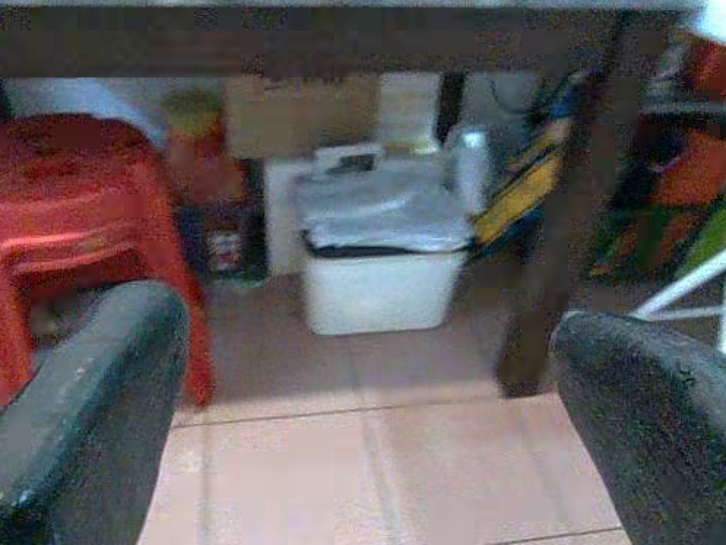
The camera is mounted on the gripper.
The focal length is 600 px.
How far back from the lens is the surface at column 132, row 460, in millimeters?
75mm
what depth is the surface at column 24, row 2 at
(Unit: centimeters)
51.5cm
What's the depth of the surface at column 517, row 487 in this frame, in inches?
36.3in
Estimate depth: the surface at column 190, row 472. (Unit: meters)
0.895m
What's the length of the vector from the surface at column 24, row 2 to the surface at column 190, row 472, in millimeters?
667mm
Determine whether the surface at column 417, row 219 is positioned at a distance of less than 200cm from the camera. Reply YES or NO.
YES
